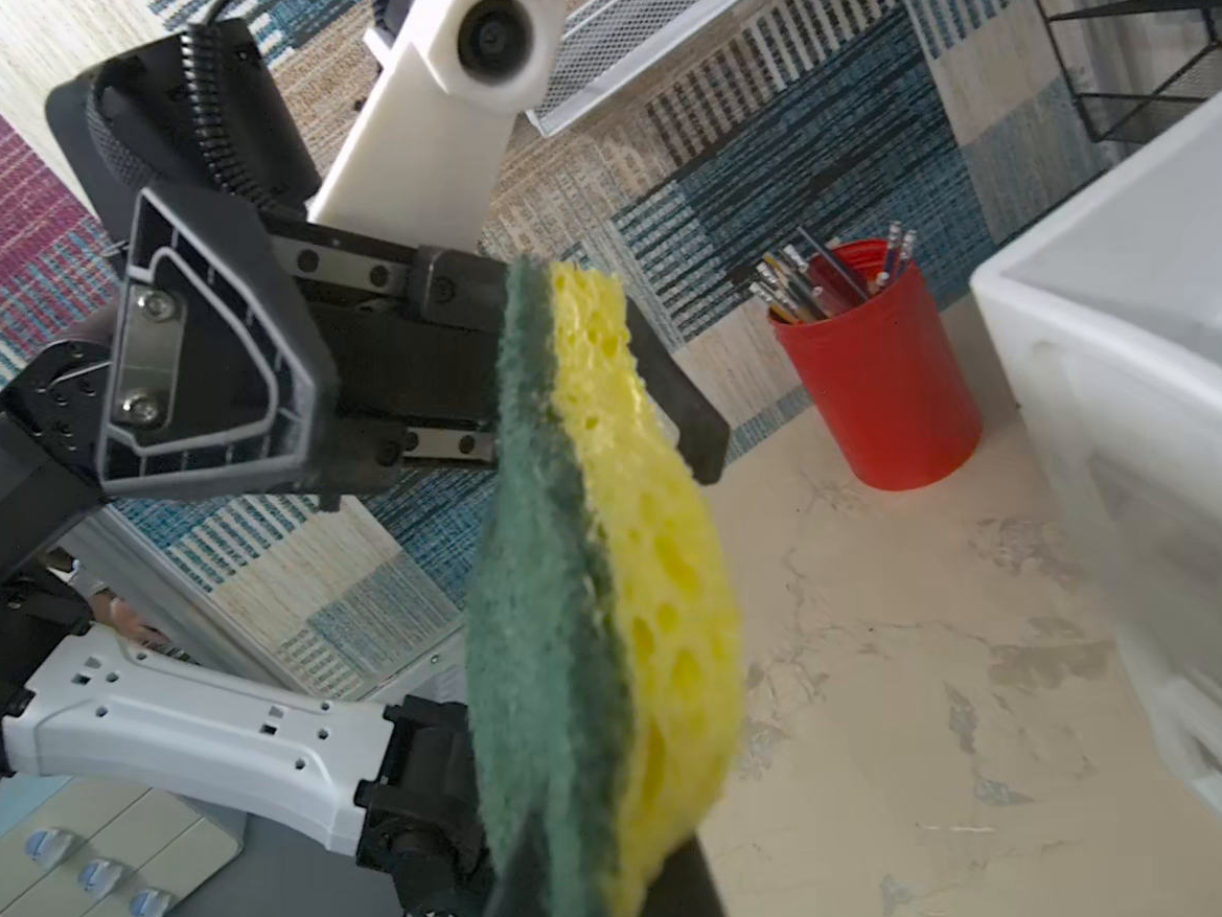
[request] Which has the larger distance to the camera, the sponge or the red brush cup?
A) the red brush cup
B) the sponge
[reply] A)
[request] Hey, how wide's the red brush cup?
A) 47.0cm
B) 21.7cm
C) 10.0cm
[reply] C)
